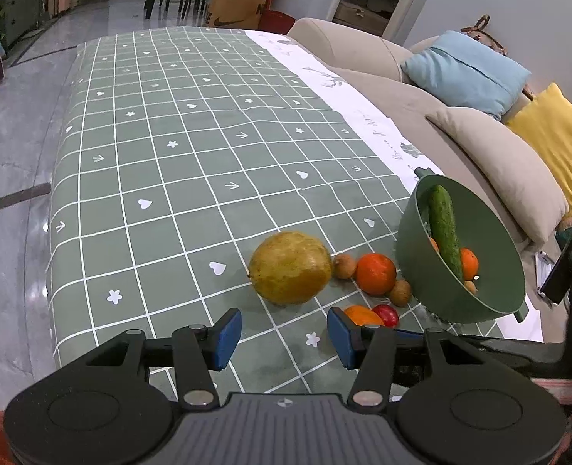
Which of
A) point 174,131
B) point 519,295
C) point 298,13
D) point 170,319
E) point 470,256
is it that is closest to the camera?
point 170,319

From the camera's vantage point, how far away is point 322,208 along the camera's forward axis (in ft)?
1.120

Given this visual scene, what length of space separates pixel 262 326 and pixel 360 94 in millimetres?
616

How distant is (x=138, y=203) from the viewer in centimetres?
27.1

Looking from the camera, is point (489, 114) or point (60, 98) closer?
point (489, 114)

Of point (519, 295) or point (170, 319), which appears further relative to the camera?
point (519, 295)

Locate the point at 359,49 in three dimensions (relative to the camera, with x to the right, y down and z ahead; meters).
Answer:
(0.253, -0.641, 0.832)

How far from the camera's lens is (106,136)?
0.316m

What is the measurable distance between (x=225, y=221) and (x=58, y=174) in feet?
0.731

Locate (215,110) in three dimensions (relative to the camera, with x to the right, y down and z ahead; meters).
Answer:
(-0.109, -0.192, 0.411)

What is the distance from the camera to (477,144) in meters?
0.561

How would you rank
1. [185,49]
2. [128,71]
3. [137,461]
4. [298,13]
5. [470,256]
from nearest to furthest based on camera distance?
[137,461] < [470,256] < [128,71] < [185,49] < [298,13]

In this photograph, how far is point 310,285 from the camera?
220mm

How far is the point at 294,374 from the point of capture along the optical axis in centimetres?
21.6

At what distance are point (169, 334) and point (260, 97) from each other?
422mm

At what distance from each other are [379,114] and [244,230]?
1.560ft

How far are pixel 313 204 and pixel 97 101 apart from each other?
1.257ft

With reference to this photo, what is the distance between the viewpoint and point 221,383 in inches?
7.68

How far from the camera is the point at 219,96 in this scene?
440 mm

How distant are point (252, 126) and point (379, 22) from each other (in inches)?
144.61

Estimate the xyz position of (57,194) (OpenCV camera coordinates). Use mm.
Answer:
(-257, -46, 246)

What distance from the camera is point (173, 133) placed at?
1.154 ft

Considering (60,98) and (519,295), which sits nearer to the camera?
(519,295)
